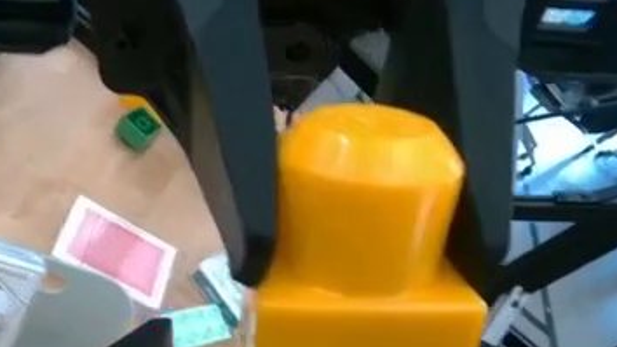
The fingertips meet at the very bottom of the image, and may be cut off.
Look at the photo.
The arm's lateral step to align the jaws with the yellow brick is 0.7 cm right.
In the wrist view, the vertical jog that puts the tool tip in line with the yellow brick is 2.1 cm up.
